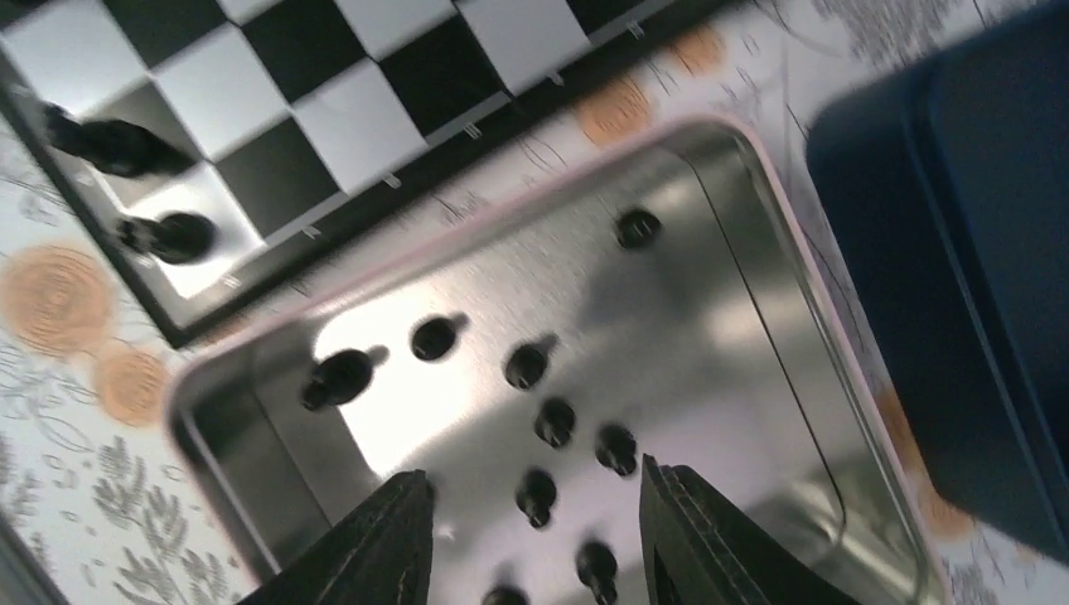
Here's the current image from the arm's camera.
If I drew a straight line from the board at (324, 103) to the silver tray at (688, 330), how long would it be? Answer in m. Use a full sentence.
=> The Euclidean distance from the board at (324, 103) to the silver tray at (688, 330) measures 0.151 m.
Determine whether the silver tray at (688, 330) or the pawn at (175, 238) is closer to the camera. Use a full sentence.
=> Between the silver tray at (688, 330) and the pawn at (175, 238), the one more in the foreground is the pawn.
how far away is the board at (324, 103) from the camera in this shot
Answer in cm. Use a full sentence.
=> The distance between the lens and the board at (324, 103) is 17.6 cm.
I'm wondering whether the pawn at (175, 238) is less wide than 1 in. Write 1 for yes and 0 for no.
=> 1
